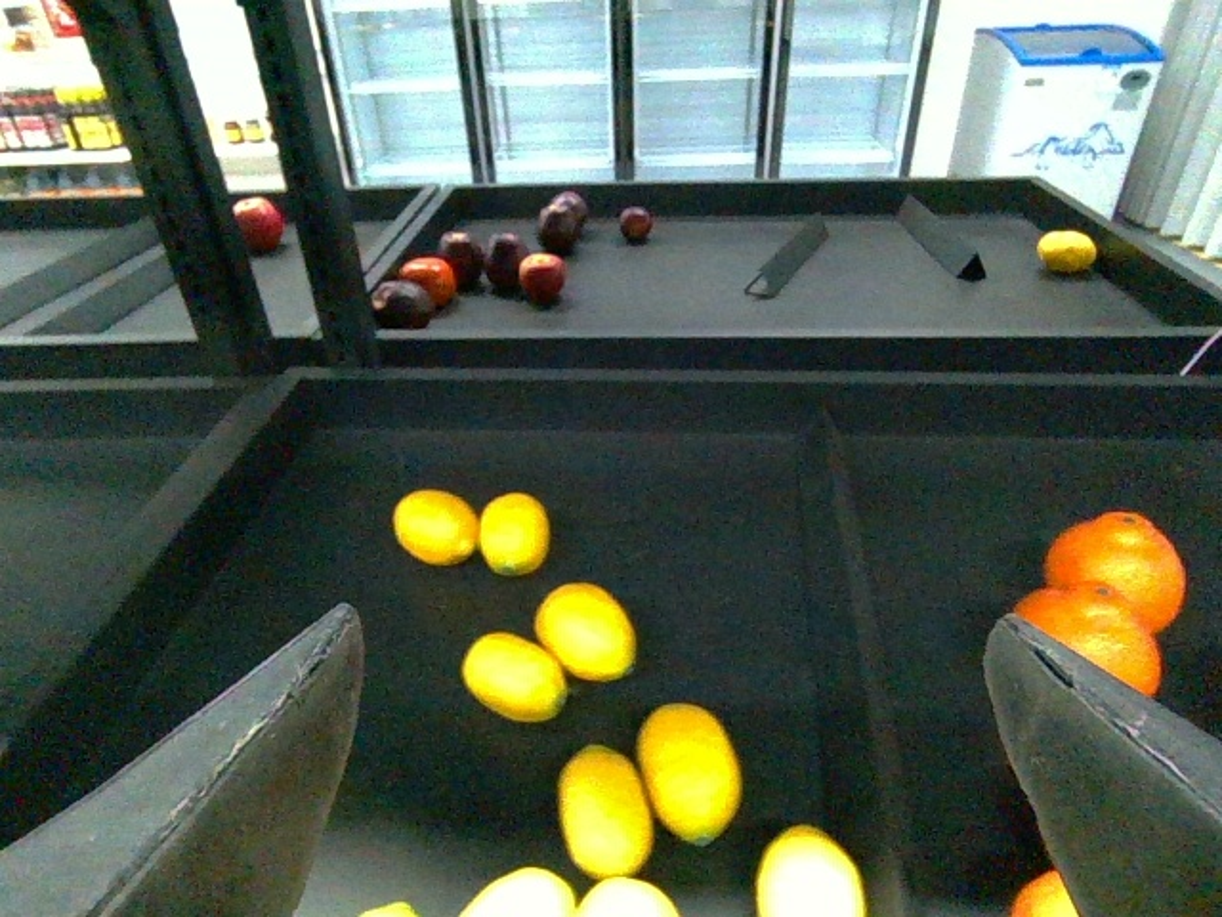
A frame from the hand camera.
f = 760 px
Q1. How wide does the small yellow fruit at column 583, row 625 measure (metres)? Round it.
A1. about 0.09 m

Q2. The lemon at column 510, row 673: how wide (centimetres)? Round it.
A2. about 6 cm

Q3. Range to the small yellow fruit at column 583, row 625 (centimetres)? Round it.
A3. about 59 cm

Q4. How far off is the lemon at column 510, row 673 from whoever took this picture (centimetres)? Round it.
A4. about 56 cm

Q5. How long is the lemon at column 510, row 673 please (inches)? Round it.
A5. about 3 in

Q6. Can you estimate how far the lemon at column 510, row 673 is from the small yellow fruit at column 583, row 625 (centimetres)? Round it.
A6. about 7 cm

